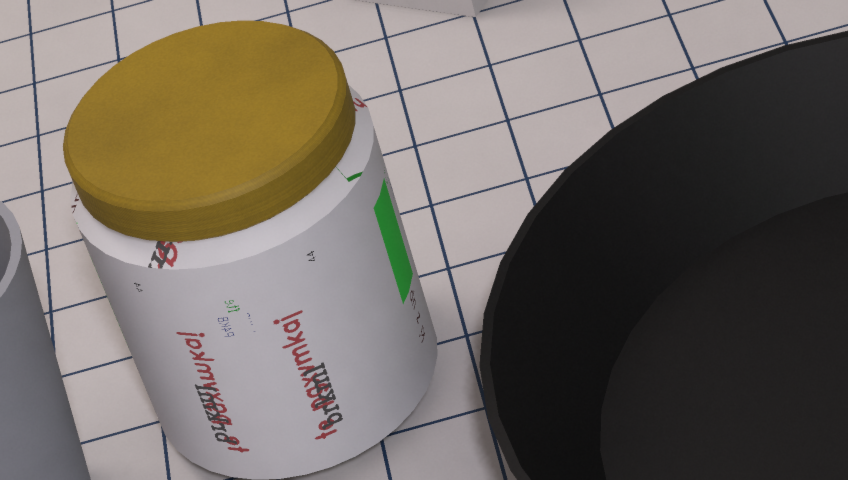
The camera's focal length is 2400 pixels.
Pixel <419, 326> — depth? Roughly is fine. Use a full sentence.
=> The distance from the camera to pixel <419, 326> is 28 in.
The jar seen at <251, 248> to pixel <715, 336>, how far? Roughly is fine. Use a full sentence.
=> From the jar seen at <251, 248> to pixel <715, 336> it is 6 in.
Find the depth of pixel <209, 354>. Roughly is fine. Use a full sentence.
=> Looking through the camera, pixel <209, 354> is about 26 in away.
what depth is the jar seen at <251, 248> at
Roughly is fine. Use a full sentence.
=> The jar seen at <251, 248> lies at roughly 26 in from the camera.
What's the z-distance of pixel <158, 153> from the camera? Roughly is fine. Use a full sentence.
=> The estimated depth of pixel <158, 153> from the camera is 26 in.
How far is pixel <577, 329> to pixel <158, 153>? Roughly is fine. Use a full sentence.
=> The distance separating pixel <577, 329> and pixel <158, 153> is roughly 5 in.
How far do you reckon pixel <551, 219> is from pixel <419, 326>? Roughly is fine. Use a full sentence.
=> The straight-line distance between pixel <551, 219> and pixel <419, 326> is 2 in.
